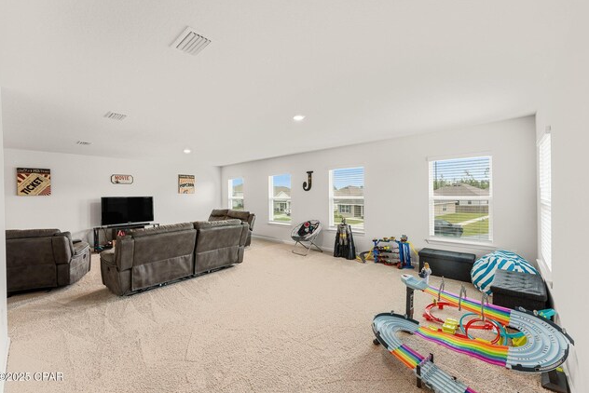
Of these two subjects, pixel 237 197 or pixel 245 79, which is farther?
pixel 237 197

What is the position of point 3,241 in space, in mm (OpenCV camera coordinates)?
(-2313, 360, 2011)

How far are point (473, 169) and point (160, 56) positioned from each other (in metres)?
4.72

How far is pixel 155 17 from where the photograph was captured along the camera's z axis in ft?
5.14

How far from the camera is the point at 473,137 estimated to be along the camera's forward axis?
4.15 metres

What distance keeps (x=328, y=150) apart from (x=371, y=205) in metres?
1.72

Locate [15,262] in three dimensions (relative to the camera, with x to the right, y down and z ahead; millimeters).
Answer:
(-3704, 873, 3360)

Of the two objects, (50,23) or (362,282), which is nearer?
(50,23)

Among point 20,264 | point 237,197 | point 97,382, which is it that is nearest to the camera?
point 97,382

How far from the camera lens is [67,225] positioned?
635 centimetres

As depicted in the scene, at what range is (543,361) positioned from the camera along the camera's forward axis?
1447 mm

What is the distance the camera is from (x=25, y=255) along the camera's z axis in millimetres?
3385

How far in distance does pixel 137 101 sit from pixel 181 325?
257 centimetres

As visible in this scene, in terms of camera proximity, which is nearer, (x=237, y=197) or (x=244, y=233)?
(x=244, y=233)

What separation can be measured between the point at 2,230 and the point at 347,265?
14.8 feet

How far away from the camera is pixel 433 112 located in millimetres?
3459

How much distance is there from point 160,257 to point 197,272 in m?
0.71

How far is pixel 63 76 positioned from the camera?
7.62 feet

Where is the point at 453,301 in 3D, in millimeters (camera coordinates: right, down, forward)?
(1505, 993, 2396)

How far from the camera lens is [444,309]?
3.04 metres

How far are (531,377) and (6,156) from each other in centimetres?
933

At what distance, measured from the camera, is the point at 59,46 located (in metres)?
1.85

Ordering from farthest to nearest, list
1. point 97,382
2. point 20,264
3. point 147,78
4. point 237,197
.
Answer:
point 237,197 → point 20,264 → point 147,78 → point 97,382
